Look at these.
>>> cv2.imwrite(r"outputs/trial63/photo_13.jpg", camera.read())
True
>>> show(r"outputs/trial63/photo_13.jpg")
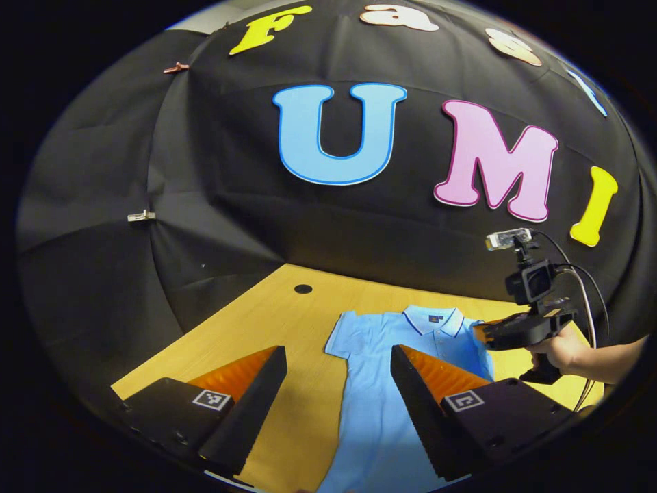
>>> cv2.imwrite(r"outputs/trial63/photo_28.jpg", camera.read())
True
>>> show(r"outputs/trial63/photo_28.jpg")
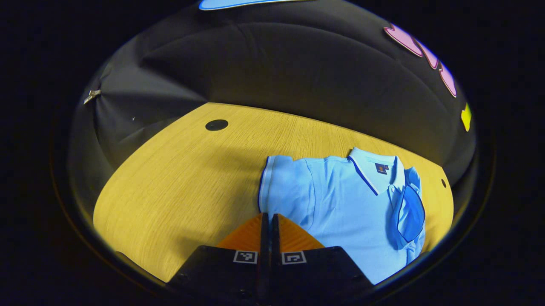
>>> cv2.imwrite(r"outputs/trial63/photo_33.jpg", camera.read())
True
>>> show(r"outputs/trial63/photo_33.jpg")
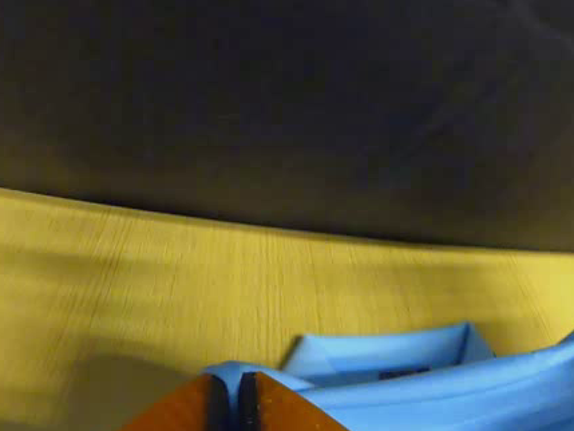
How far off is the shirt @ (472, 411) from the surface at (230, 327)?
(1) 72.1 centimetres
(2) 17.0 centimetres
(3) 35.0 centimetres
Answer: 2
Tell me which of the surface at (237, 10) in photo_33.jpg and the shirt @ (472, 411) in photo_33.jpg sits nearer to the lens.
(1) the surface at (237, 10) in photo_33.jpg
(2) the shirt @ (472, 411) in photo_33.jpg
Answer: 1
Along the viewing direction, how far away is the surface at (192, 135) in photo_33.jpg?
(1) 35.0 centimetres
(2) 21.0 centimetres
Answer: 2
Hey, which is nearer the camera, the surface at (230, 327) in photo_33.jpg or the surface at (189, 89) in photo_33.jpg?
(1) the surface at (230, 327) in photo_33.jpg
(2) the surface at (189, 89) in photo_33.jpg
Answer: 2
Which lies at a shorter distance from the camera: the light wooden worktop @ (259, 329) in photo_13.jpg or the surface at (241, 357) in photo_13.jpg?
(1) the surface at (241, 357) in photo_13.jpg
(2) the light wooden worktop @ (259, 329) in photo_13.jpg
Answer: 1
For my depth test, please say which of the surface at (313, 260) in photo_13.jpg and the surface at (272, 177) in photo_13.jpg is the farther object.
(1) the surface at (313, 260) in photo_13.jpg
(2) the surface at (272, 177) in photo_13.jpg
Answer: 1
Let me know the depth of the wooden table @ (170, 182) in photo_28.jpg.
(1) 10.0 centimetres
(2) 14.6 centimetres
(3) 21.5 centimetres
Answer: 2
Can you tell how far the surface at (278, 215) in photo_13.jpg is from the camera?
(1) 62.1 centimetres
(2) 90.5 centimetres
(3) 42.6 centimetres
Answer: 1
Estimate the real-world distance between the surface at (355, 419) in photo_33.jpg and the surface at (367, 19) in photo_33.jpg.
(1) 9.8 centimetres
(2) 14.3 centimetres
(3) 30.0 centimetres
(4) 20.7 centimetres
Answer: 4
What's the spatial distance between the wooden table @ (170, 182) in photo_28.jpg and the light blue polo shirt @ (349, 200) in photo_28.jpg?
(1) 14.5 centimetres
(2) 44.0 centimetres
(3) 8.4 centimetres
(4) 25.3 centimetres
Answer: 4
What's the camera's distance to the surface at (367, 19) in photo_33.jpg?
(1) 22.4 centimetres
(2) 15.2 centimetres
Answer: 2
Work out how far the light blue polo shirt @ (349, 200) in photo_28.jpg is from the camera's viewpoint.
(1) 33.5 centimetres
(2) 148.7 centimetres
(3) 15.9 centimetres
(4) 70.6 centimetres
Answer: 3
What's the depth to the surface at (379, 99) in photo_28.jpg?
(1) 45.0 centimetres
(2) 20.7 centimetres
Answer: 2
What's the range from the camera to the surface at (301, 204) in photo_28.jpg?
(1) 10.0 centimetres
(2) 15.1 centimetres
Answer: 2
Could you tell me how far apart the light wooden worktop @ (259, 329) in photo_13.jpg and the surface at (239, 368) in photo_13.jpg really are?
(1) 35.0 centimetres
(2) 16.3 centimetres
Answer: 1
